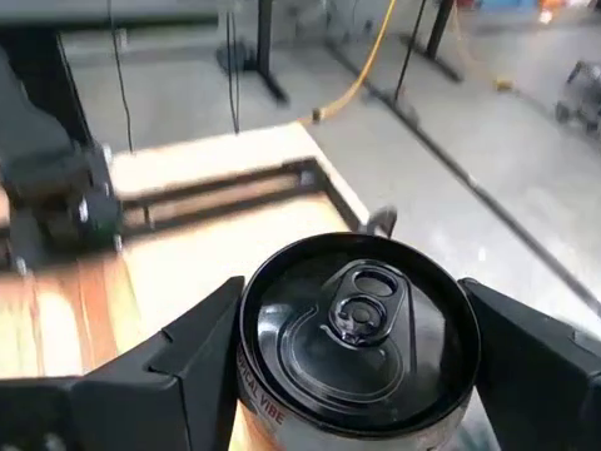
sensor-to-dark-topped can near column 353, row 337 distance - 9cm
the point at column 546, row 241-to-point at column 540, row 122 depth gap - 80cm
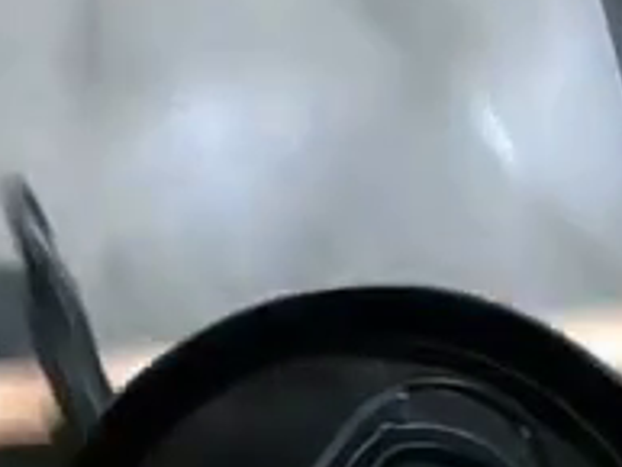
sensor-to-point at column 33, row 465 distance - 30cm
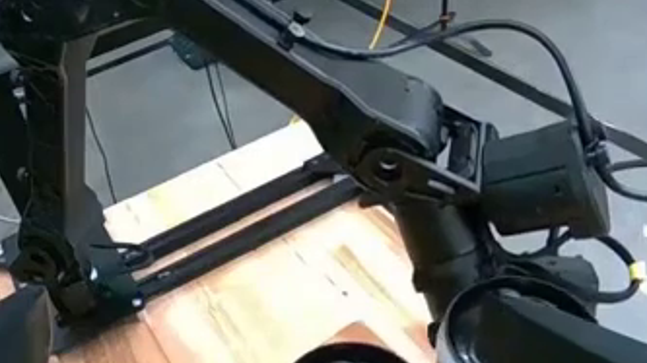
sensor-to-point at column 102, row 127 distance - 255cm
